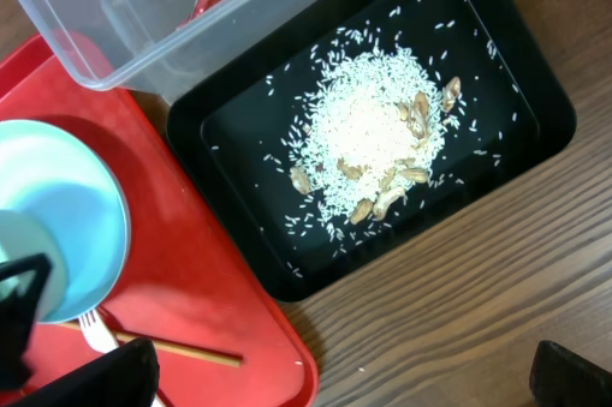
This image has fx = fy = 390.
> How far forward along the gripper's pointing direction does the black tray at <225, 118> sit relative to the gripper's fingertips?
about 27.1 centimetres
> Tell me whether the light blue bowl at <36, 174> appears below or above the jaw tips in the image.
above
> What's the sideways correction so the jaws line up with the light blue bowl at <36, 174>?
left 28.5 centimetres
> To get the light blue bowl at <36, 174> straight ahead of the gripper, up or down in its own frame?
down
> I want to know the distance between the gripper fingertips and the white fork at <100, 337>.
about 36.6 centimetres
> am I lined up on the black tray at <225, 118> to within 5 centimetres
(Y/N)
N
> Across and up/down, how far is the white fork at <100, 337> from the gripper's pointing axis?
left 23.2 centimetres; down 18.7 centimetres
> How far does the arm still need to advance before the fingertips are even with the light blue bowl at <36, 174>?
about 26.5 centimetres
